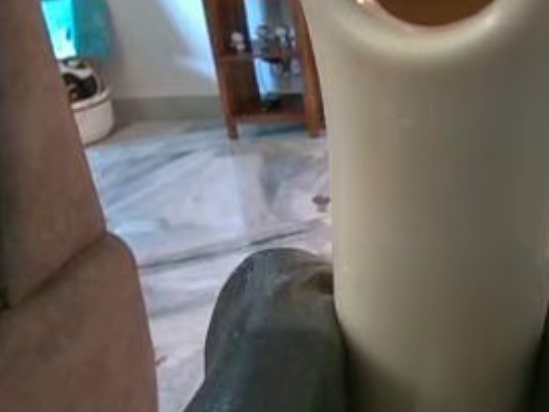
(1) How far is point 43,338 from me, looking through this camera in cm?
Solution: 94.1 cm.
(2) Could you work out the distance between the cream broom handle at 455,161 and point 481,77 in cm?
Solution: 0.7 cm.
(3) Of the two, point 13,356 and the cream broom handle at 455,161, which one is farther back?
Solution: Point 13,356.
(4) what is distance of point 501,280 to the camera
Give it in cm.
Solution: 7.0 cm.
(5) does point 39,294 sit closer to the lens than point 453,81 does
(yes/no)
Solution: No.
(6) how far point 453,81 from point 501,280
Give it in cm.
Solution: 1.9 cm.
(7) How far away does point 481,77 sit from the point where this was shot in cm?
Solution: 6.1 cm.
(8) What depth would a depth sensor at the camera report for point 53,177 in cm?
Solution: 97.7 cm.
